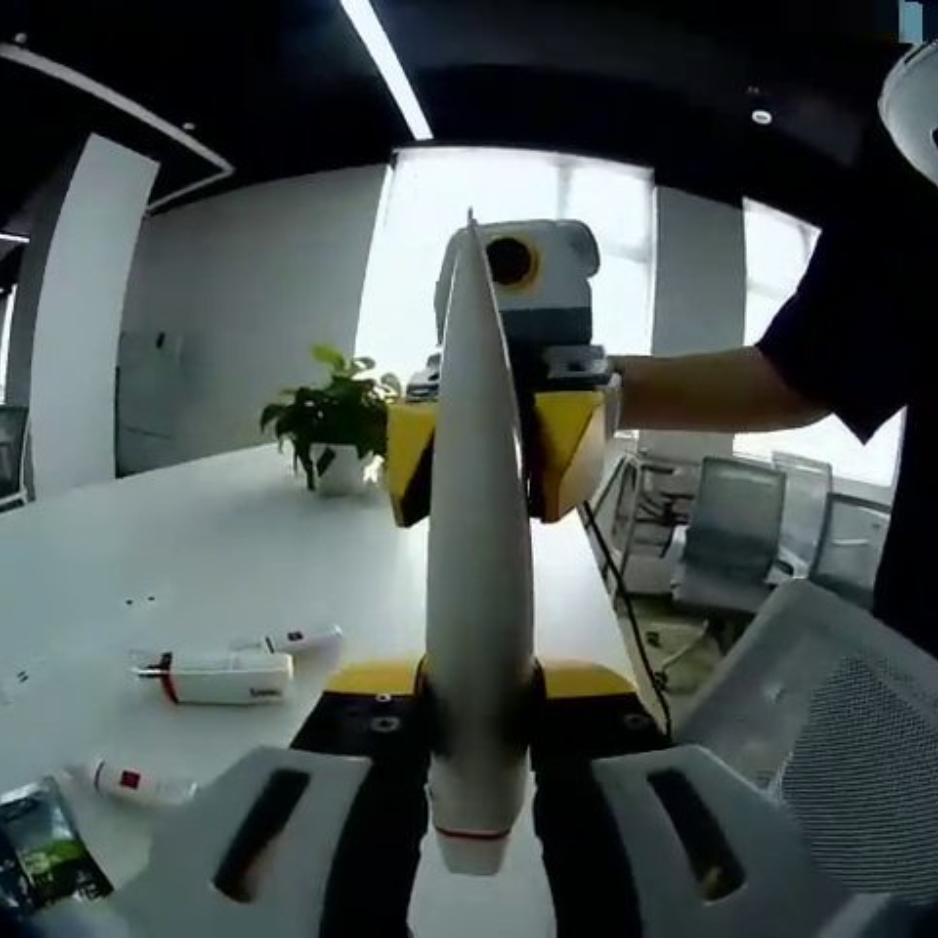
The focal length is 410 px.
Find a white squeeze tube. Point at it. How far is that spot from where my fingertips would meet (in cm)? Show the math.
Where the fingertips would meet: pixel (467, 627), depth: about 12.4 cm
White squeeze tube: pixel (477, 663), depth: about 8.7 cm
Ahead = object depth - fingertip depth = 8.7 - 12.4 = -3.7 cm
Right of the fingertips: about 0.3 cm
Down from the fingertips: about -0.6 cm
Straight-line distance = sqrt(ahead^2 + right^2 + down^2) = sqrt((-3.7)^2 + 0.3^2 + (-0.6)^2) = 3.8 cm
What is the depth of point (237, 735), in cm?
24.4
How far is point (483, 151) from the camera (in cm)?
208.8
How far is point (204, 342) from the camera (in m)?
2.486
